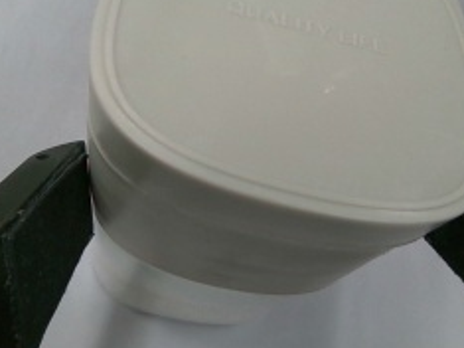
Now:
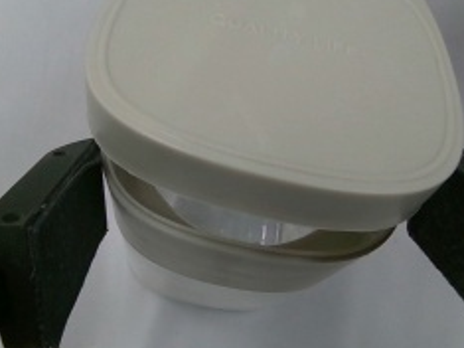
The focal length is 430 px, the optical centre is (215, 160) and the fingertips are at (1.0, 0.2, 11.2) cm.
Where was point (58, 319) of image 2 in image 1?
[36, 321]
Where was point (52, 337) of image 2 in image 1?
[27, 339]
